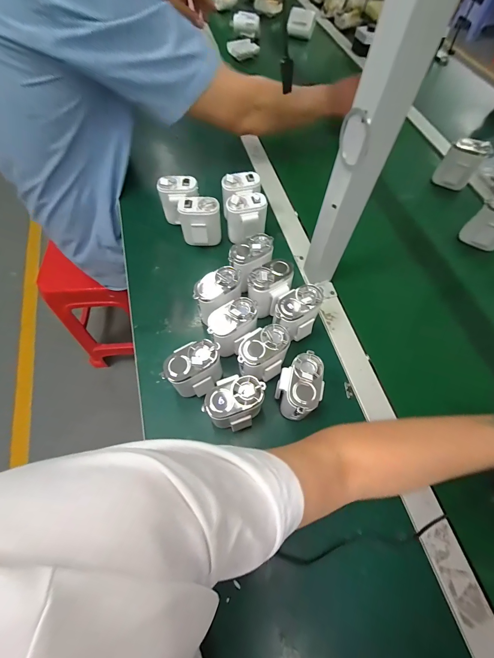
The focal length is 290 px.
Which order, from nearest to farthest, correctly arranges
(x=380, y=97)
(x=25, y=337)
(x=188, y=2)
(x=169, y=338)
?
1. (x=380, y=97)
2. (x=169, y=338)
3. (x=188, y=2)
4. (x=25, y=337)

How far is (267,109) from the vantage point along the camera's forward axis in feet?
1.83

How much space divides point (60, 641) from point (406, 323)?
511 mm

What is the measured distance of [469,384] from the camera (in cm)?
42.1

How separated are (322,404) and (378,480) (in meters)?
0.12

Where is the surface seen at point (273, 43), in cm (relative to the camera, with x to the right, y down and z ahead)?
(10.1, -107.1, 107.6)

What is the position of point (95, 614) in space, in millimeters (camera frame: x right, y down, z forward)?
(-55, 104, 104)

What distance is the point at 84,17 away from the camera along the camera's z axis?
38.1cm

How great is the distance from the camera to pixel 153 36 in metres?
0.43

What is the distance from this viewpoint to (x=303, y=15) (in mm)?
925

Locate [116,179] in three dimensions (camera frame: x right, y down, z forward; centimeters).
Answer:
(-26.1, -29.9, 57.2)

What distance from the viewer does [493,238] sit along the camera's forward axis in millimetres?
519

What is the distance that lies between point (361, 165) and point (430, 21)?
0.354ft

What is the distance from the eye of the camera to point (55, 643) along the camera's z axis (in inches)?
3.62

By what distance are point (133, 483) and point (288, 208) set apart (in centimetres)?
56.0

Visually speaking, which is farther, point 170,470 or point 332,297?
point 332,297

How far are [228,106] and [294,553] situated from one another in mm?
700

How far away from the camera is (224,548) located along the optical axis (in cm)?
16.5

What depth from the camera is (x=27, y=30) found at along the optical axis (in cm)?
37.5

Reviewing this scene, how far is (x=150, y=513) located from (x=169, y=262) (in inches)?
17.15

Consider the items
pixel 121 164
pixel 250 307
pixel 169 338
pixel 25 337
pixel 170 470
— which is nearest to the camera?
pixel 170 470

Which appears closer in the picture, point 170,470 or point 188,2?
point 170,470

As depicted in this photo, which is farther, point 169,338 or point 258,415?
point 169,338
